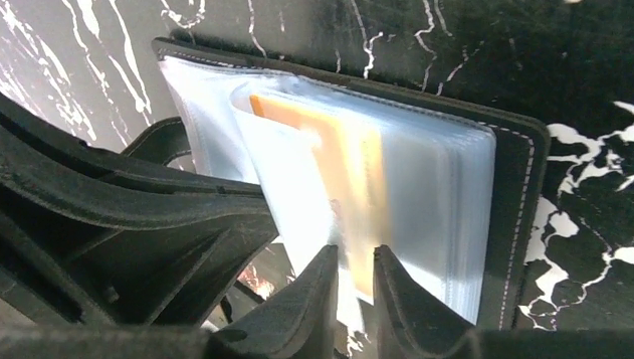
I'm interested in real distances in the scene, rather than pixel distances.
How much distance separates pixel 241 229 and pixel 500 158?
0.335ft

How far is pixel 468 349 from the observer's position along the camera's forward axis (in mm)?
31

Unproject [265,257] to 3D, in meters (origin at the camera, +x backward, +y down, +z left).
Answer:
(-0.266, 0.048, 0.030)

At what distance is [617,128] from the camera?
0.089m

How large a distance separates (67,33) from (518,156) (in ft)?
0.812

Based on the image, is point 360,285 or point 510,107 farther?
point 360,285

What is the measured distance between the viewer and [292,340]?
0.069 metres

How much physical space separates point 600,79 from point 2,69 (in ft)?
1.446

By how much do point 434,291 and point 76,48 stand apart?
0.234m

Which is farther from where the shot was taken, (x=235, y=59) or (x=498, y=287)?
(x=235, y=59)

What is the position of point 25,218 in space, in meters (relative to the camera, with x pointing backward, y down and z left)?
(-0.108, 0.009, 0.068)

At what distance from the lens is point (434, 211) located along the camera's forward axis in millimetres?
123

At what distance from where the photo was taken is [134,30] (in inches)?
7.97

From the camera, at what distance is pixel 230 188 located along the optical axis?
0.170 metres

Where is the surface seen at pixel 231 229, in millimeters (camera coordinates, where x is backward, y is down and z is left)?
(-167, 19, 32)

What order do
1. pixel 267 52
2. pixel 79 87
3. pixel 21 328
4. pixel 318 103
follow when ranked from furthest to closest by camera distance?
pixel 79 87 → pixel 267 52 → pixel 318 103 → pixel 21 328

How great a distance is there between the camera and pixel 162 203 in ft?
0.453

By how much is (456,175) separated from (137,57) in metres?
0.170

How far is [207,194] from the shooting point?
15.9cm

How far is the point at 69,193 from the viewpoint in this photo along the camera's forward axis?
10.9 cm

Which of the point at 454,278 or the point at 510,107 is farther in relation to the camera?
the point at 454,278

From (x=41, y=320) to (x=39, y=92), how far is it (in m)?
0.306

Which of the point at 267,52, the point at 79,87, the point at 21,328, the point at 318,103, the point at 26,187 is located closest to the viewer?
the point at 21,328
